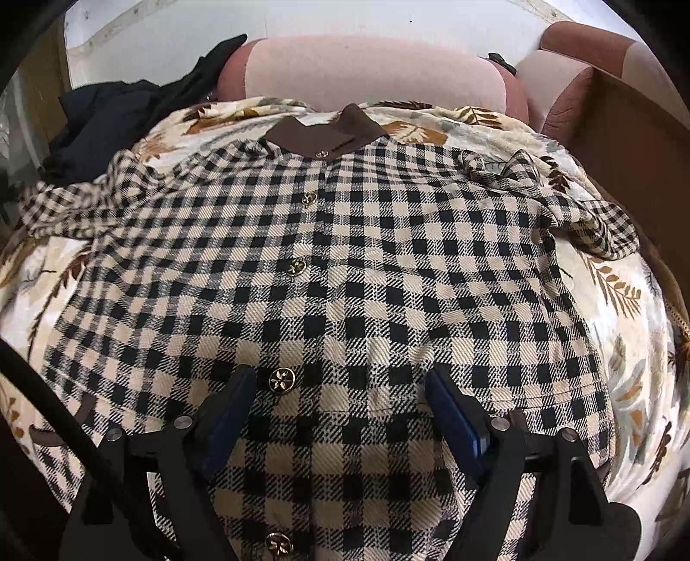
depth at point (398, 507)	8.7cm
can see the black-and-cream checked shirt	yes
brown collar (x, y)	(328, 134)
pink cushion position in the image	(367, 69)
